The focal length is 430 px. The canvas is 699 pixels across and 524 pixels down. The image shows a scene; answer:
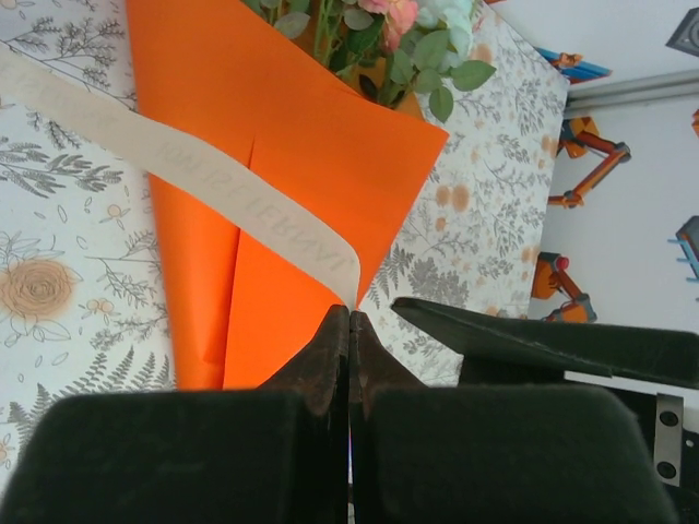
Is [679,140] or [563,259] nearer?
[679,140]

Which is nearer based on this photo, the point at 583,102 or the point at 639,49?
the point at 639,49

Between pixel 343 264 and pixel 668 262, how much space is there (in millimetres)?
750

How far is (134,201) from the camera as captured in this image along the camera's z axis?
34.6 centimetres

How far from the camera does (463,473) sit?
3.0cm

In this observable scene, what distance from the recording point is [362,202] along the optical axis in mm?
427

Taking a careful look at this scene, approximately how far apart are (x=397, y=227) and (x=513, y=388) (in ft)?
1.399

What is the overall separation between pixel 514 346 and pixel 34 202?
329mm

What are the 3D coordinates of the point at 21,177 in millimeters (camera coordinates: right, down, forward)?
(-228, -60, 297)

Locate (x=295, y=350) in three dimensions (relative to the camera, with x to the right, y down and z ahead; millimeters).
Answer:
(-48, 85, 411)

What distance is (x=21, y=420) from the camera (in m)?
0.316

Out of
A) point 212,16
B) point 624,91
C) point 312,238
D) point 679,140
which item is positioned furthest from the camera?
point 624,91

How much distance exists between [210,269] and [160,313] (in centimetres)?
6.9

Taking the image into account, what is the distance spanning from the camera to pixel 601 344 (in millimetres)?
171

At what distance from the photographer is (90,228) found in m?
0.328

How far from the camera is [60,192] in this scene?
31.3 cm

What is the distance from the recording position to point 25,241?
30.3 cm
